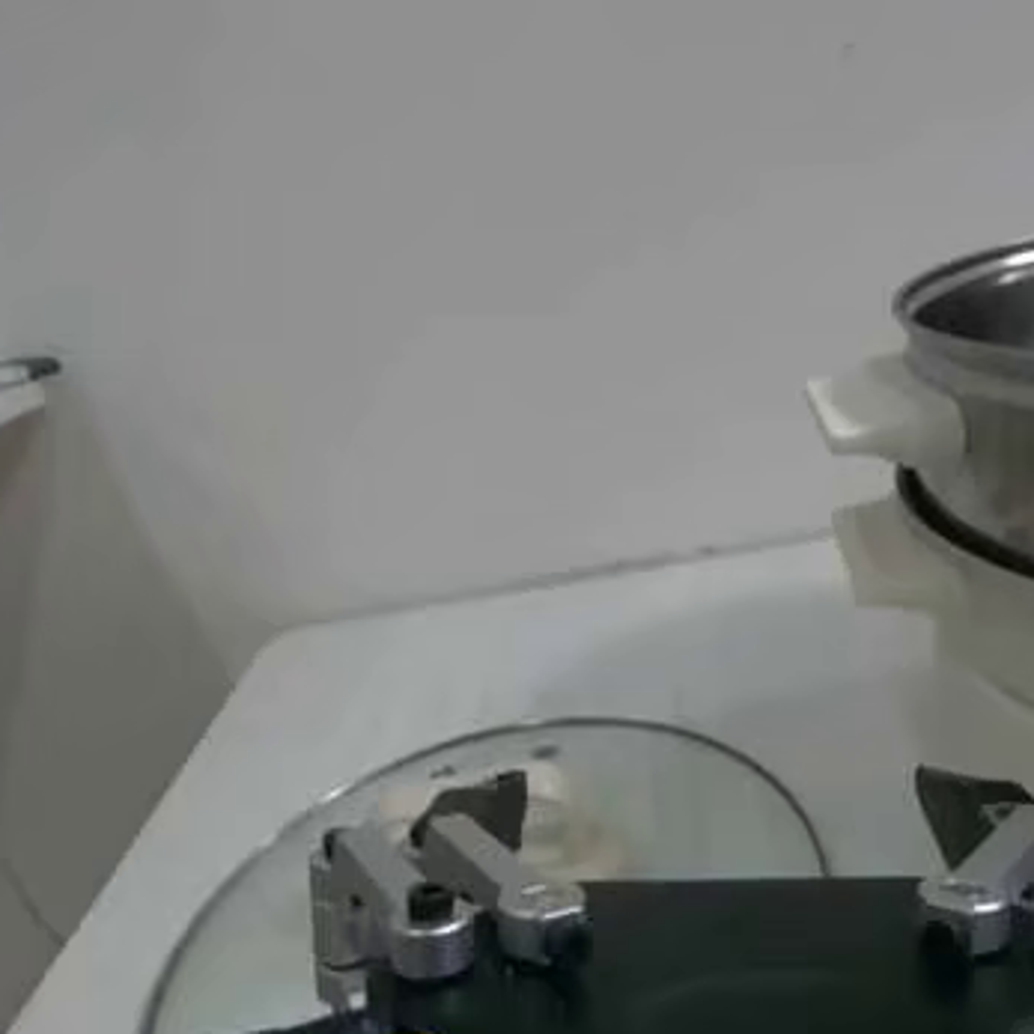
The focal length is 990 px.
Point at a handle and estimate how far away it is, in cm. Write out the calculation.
Position in the image: (886, 412)
Opposite edges: (827, 438), (952, 397)
Apparent size = sqrt((952 - 827)^2 + (438 - 397)^2) = 132 px
Physical size: about 4.4 cm
Depth = focal length * physical size / apparent size = 990 * 4.4 / 132 = 33.0 cm
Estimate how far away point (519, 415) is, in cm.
69.0
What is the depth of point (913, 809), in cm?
44.3
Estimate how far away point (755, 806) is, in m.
0.46
